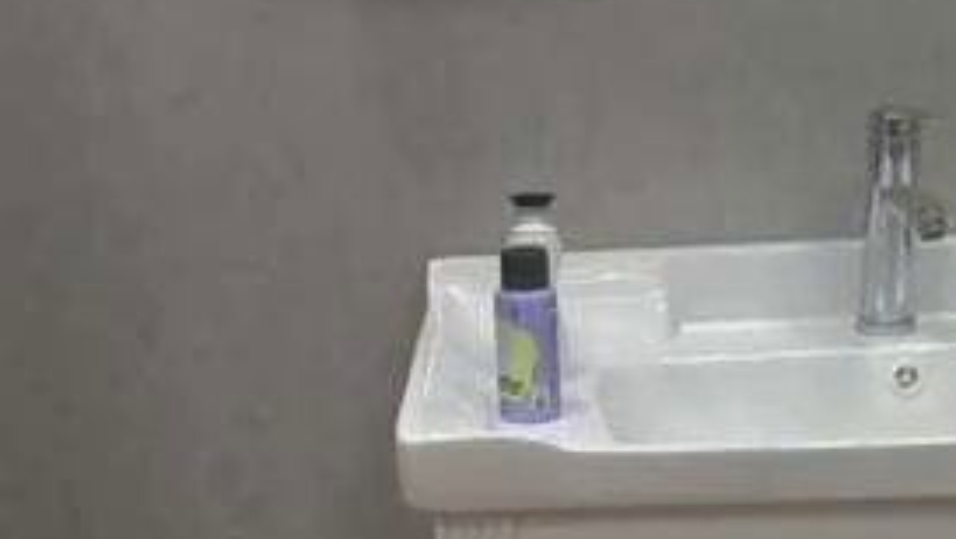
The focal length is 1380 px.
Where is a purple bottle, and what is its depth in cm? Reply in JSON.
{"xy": [523, 267], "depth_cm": 95.6}
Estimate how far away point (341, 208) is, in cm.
126.6
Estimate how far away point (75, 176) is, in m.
1.28
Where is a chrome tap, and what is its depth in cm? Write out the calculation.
Location: (905, 215)
Endpoints: (897, 332), (913, 109)
Size in pixels = √((913 − 897)² + (332 − 109)²) = 224 px
Physical size ≈ 19.1 cm
Depth = focal length × physical size ÷ size in pixels = 1380 × 19.1 ÷ 224 = 117.7 cm
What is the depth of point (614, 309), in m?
1.22
